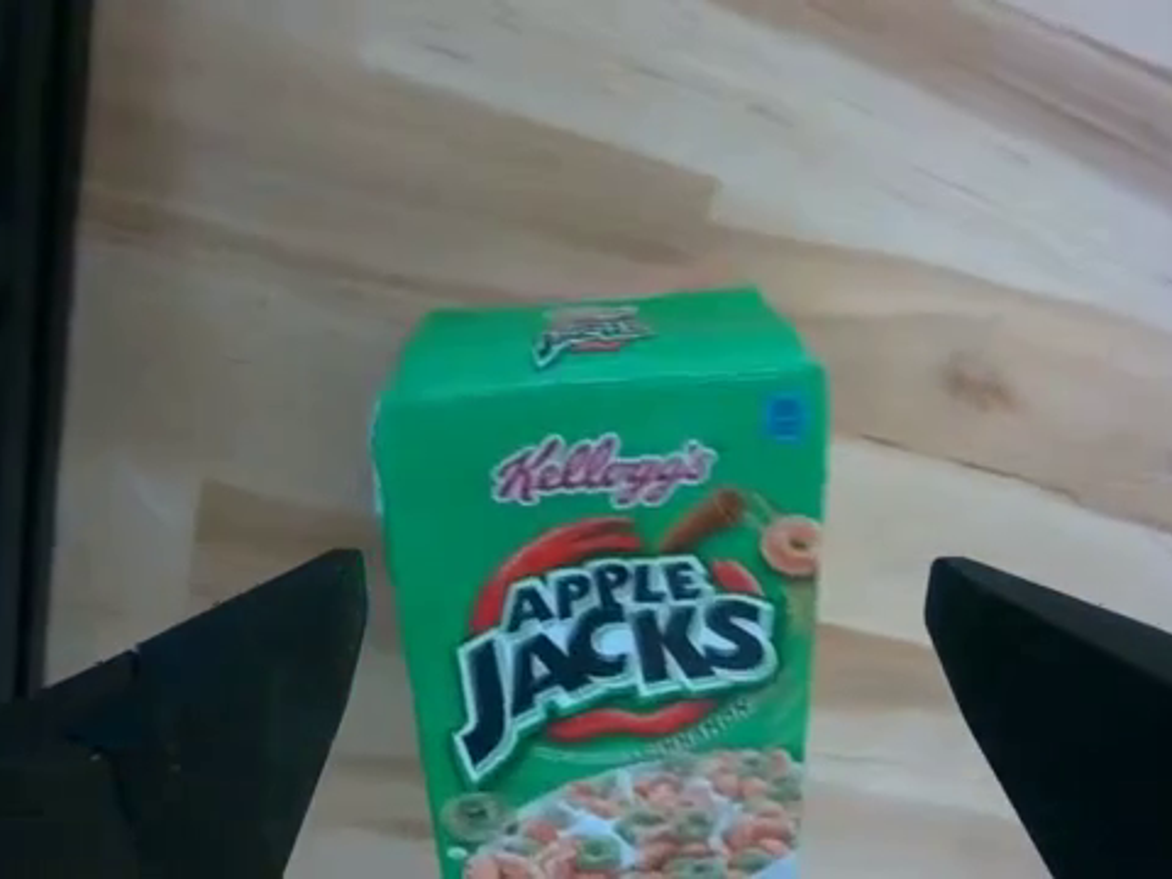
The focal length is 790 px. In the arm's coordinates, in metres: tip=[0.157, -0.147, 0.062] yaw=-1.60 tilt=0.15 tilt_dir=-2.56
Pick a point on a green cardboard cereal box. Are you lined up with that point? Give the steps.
Green cardboard cereal box: pixel (601, 440)
Spot straight below the gripper: (628, 499)
Error right in the picture: about -0.004 m
Error up in the picture: about 0.010 m
Picture right, in the arm's axes = (cos(yaw), sin(yaw)) = (cos(-1.60), sin(-1.60)) = (-0.029, -1.000)
Picture up, in the arm's axes = (-sin(yaw), cos(yaw)) = (1.000, -0.029)
Move = error right * picture right + error up * picture up = -0.004 * (-0.029, -1.000) + 0.010 * (1.000, -0.029) = (0.010, 0.004) m
Target = tip + move = (0.157, -0.147) + (0.010, 0.004) = (0.167, -0.143) m
Distance to move = sqrt(0.010^2 + 0.004^2) = 0.011 m
Lined up (within 0.02 m)? 0.011 < 0.02, so yes
